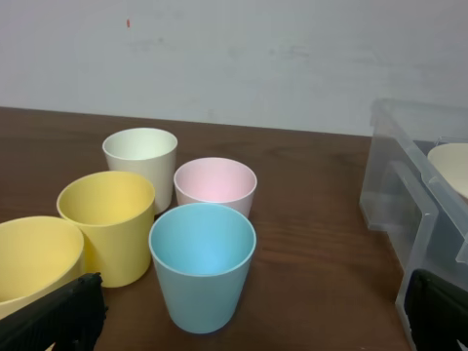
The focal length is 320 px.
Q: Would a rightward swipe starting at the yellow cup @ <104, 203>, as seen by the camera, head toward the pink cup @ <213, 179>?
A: yes
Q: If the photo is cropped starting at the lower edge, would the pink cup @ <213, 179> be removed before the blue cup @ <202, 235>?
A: no
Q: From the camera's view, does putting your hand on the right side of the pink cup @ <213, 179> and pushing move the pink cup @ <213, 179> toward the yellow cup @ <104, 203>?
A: yes
